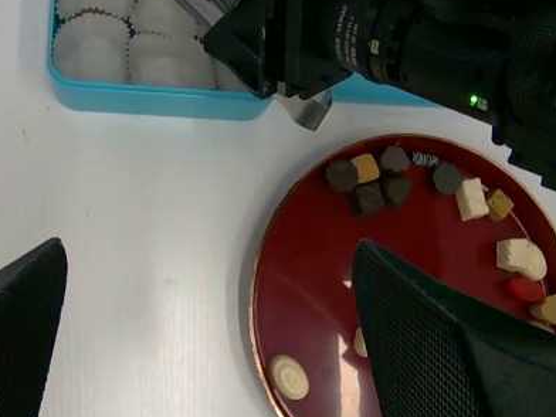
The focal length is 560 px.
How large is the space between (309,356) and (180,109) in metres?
0.229

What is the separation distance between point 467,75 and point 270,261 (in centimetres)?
25.3

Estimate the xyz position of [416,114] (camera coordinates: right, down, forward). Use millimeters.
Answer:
(129, -89, 537)

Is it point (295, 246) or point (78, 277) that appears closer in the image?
point (78, 277)

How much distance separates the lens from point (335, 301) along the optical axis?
48.0 centimetres

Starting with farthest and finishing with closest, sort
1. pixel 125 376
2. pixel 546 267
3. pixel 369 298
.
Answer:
1. pixel 546 267
2. pixel 125 376
3. pixel 369 298

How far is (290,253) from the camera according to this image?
47.3 cm

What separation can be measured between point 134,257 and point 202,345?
0.089 m

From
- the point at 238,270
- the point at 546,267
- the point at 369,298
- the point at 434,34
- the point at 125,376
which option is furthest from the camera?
the point at 546,267

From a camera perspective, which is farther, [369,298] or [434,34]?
[434,34]

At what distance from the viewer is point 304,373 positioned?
1.490ft

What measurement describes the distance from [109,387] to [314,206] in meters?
0.221

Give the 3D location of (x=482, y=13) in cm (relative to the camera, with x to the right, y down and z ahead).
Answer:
(8.1, -7.8, 22.6)

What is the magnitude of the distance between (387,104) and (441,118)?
0.056 meters

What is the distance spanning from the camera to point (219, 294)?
0.457m

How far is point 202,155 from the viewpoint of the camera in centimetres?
47.1

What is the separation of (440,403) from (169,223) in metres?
0.379

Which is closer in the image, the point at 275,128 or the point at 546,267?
the point at 275,128

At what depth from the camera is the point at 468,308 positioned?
103mm

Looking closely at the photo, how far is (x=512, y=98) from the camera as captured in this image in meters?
0.233

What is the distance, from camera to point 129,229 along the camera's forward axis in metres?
0.444

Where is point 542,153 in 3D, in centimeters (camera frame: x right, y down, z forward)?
(10.6, -2.2, 23.4)

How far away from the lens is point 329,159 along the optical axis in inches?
18.74
